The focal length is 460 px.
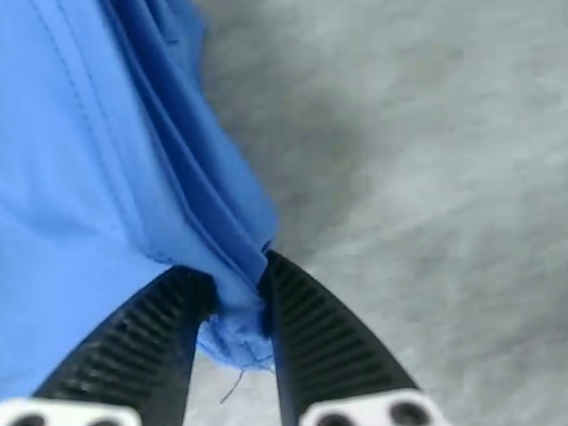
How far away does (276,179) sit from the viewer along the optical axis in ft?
0.481

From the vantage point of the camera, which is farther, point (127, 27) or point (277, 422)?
point (277, 422)

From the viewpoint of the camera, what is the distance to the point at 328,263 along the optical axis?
15.7 centimetres

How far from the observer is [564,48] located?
0.133 m

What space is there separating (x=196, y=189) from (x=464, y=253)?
3.55 inches

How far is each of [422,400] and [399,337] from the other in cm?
8.9

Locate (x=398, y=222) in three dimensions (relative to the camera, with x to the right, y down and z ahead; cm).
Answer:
(3.7, 0.3, 15.2)

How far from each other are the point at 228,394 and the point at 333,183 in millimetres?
90

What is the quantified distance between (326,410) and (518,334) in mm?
116

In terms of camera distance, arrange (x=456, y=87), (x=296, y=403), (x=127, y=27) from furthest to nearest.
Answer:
(x=456, y=87) > (x=127, y=27) > (x=296, y=403)

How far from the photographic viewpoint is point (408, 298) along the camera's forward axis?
16.1 centimetres

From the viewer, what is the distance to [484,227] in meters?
0.152

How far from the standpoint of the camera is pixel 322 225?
152 mm

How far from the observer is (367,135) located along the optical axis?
0.465ft

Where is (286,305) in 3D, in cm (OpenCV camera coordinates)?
(0.1, 2.2, 11.0)

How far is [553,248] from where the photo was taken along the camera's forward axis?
0.508 feet

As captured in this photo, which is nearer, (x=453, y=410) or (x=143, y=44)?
(x=143, y=44)

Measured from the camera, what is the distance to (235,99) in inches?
5.44

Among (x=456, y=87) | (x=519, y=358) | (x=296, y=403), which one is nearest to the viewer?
(x=296, y=403)

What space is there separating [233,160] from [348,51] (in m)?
0.045

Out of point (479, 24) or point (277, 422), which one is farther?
point (277, 422)

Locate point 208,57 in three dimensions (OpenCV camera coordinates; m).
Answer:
(-0.022, -0.045, 0.134)
